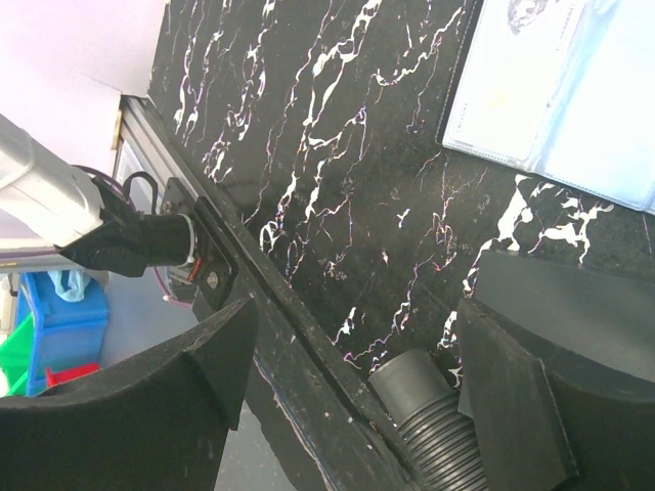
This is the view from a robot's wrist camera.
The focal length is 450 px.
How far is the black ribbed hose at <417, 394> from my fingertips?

Around 14.9 centimetres to the black ribbed hose at <417, 394>.

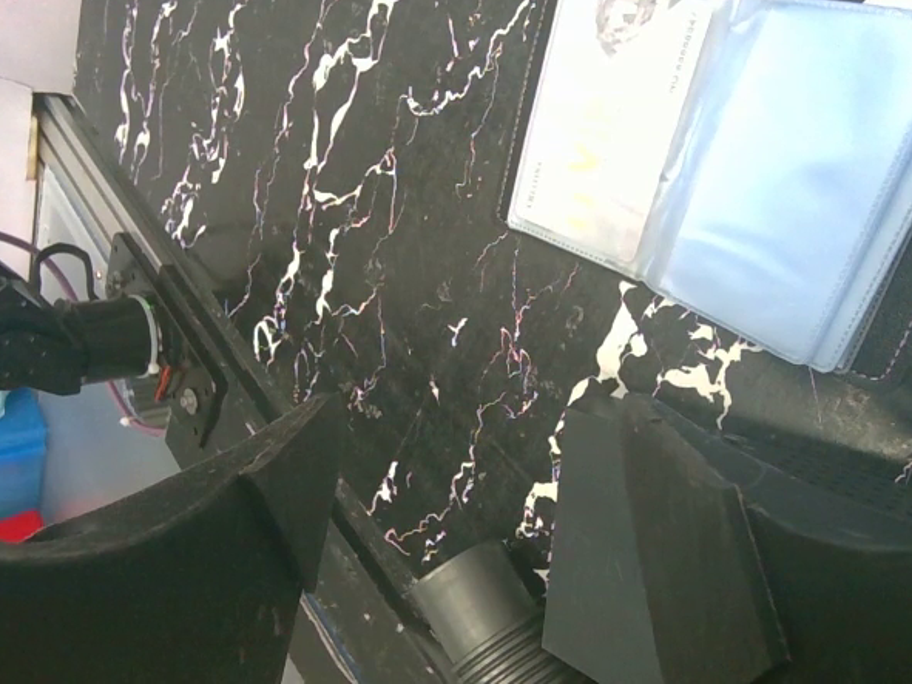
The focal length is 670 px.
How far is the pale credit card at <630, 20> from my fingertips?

Around 14.7 centimetres to the pale credit card at <630, 20>.

